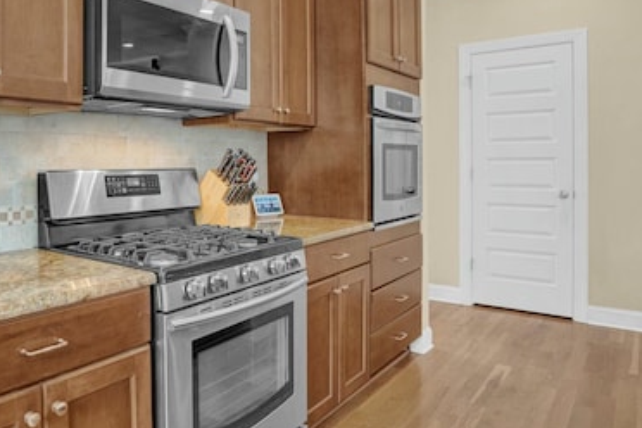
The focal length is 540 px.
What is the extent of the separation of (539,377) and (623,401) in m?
0.39

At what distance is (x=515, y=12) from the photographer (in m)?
4.39

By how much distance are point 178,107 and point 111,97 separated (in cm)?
41

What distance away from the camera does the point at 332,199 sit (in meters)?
2.93

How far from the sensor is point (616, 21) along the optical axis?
4093 millimetres

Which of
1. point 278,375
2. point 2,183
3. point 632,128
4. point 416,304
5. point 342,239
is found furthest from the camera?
point 632,128

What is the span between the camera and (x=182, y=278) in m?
1.59

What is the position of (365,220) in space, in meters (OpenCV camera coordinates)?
(0.21, 0.02, 2.83)

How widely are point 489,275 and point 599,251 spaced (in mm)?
782

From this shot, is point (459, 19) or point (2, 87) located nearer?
point (2, 87)

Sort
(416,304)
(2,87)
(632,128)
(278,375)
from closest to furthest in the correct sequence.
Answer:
(2,87)
(278,375)
(416,304)
(632,128)

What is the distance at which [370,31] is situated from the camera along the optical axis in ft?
9.18

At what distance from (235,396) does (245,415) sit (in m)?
0.09

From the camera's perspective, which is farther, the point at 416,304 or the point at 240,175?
the point at 416,304

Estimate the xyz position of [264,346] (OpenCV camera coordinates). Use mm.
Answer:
(-212, 468, 1999)

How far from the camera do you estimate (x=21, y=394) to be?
3.94 ft

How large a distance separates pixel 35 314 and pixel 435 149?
399 cm

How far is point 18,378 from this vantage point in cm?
119

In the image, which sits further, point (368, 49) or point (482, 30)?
point (482, 30)

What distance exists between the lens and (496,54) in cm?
447

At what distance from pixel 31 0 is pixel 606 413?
3.07m

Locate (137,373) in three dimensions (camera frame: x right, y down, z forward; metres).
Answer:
(-0.52, 0.44, 1.50)

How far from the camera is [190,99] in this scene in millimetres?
1943
